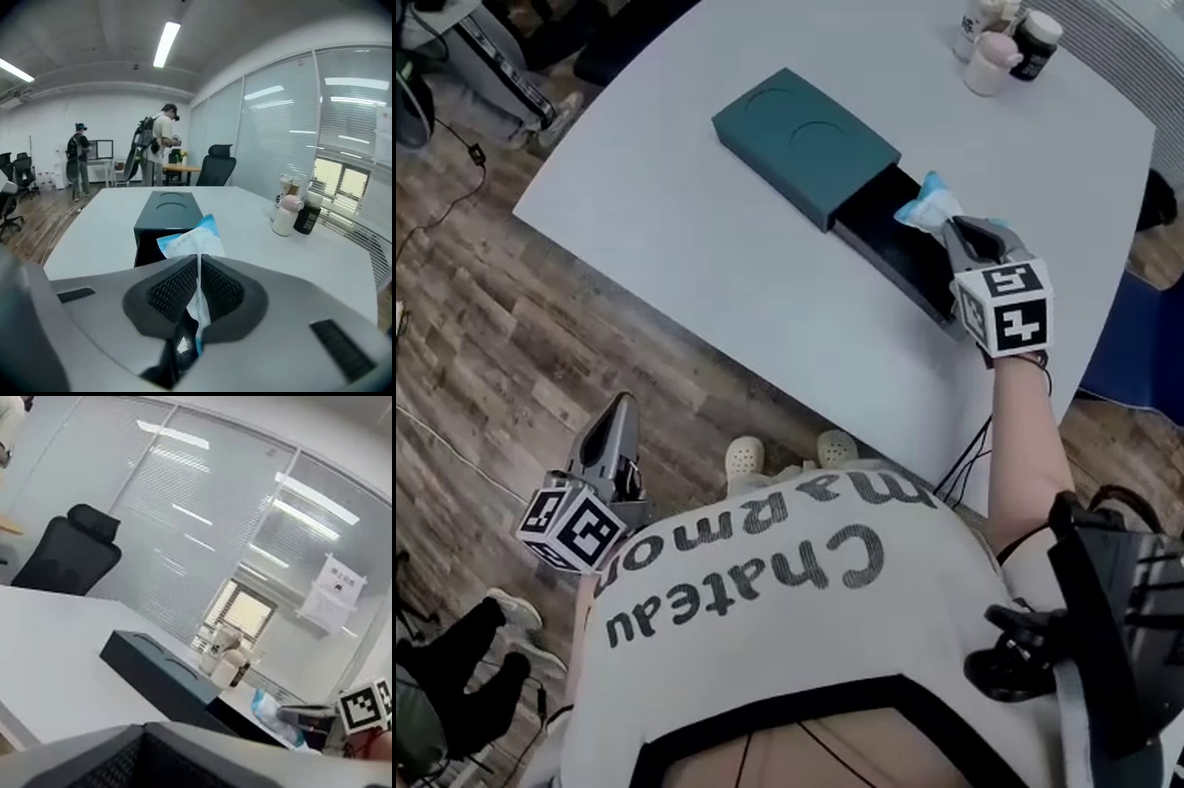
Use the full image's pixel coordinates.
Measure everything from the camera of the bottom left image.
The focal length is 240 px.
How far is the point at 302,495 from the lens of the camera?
1797 mm

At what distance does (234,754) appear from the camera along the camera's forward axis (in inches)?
3.00

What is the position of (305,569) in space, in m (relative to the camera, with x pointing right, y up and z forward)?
(0.789, 0.162, 1.757)

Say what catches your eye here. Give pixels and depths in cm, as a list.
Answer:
- box [161, 666]: 44.1 cm

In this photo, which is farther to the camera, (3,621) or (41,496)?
(41,496)

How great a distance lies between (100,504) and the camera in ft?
6.104

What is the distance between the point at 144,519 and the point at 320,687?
1.811m

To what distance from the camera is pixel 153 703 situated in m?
0.416

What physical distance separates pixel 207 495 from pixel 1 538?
202.3 cm

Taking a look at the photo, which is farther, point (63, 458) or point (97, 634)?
point (63, 458)

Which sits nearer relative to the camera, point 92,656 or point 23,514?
point 92,656

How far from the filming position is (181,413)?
75.34 inches

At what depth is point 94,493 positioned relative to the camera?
6.155 feet

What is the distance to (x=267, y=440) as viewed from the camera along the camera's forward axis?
1.848 m

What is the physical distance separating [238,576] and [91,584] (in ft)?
3.345

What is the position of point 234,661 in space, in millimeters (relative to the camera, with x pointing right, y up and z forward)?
(134, -230, 813)

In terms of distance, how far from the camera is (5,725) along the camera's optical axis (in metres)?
0.188

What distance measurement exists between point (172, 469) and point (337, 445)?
1.389 meters
